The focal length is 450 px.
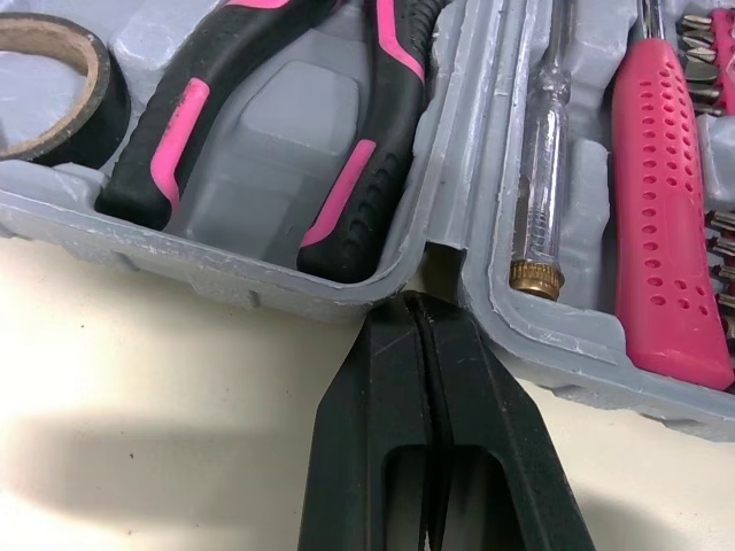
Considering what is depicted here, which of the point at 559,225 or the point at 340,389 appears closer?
the point at 340,389

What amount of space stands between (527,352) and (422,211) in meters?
0.032

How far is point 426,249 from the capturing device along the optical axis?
0.091 metres

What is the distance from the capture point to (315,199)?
0.103m

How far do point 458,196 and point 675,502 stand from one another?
80 mm

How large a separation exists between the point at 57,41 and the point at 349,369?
97mm

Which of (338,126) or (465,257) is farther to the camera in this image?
(338,126)

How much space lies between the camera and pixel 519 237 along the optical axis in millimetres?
97

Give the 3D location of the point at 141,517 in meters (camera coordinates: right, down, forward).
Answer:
(-0.041, 0.044, 0.080)

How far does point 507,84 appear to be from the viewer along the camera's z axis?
106 mm

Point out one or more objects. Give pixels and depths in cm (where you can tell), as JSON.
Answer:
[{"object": "pink screwdriver", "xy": [671, 219], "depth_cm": 10.1}, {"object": "clear tester screwdriver", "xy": [540, 172]}]

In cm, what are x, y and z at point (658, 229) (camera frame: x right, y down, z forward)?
(6.5, -1.0, 10.1)

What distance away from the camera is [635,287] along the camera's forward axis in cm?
9.5

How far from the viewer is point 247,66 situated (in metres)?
0.106

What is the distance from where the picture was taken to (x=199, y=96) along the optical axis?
0.094m

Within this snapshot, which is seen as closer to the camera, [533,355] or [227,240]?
[533,355]

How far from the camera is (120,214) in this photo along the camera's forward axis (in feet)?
0.273

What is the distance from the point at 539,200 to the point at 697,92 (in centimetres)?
7.4
